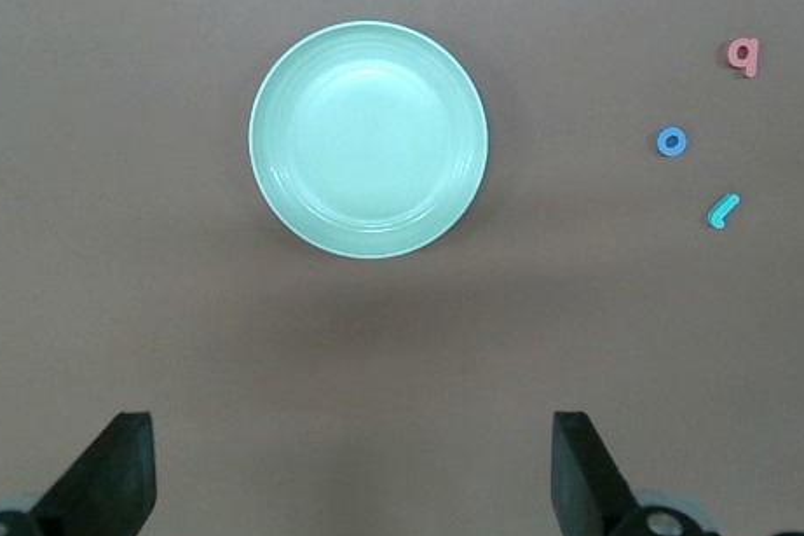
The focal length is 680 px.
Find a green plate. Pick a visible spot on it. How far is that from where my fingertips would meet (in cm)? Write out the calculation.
Where the fingertips would meet: at (355, 427), depth: about 16.4 cm
Green plate: at (367, 124), depth: about 57.7 cm
Ahead = object depth - fingertip depth = 57.7 - 16.4 = 41.3 cm
Right of the fingertips: about -1.6 cm
Down from the fingertips: about -10.2 cm
Straight-line distance = sqrt(ahead^2 + right^2 + down^2) = sqrt(41.3^2 + (-1.6)^2 + (-10.2)^2) = 42.6 cm
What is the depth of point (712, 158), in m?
0.585
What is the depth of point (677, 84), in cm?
57.5
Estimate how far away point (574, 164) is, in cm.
58.7
